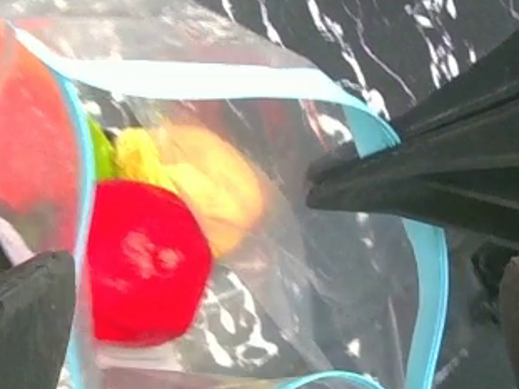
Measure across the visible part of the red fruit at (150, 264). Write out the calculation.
Physical size ≈ 6.7 cm
Opposite edges: (150, 184), (150, 346)
Apparent size = 346 - 184 = 162 px
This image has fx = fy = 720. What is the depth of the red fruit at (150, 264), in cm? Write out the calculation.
Depth = focal length * physical size / apparent size = 720 * 6.7 / 162 = 29.8 cm
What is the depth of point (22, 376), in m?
0.12
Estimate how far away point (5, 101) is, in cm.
29.2
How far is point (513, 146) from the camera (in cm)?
18.6
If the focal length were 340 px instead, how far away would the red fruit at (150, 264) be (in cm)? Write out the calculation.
Depth = focal length * physical size / apparent size = 340 * 6.7 / 162 = 14.1 cm
